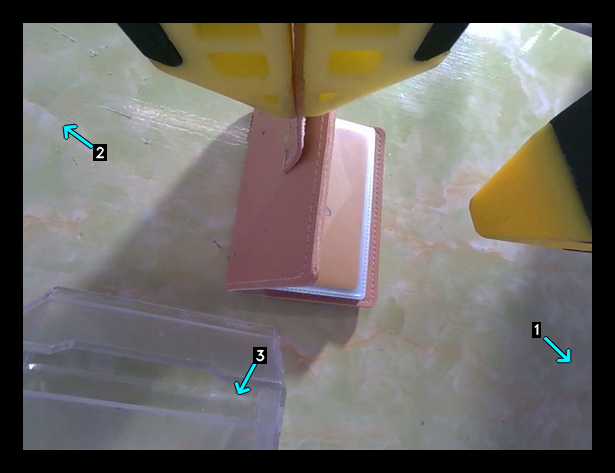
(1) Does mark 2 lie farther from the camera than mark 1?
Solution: no
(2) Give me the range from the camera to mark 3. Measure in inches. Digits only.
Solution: 6.4
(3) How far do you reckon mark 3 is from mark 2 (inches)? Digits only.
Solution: 6.1
